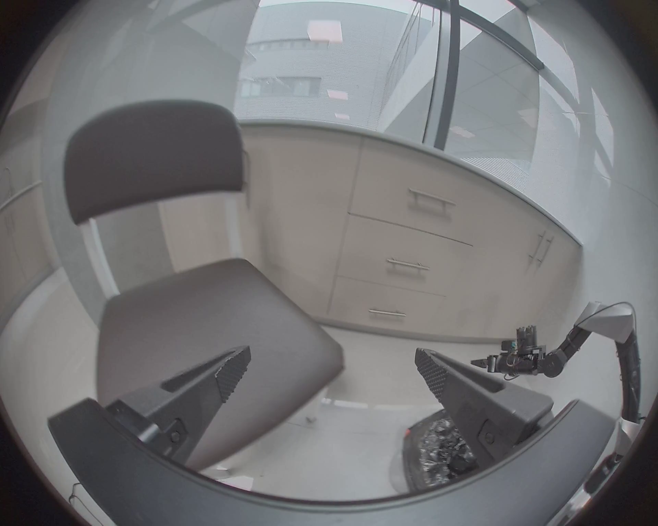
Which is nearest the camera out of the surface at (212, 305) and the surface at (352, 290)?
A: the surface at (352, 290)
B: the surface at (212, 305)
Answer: B
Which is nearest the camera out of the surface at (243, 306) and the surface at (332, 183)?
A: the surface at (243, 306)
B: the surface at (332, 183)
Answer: A
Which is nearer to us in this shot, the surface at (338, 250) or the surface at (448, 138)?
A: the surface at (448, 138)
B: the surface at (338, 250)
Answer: B
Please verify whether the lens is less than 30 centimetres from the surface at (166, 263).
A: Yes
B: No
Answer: B
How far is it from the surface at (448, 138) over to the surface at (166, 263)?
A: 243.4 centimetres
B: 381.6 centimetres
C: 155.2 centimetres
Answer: C
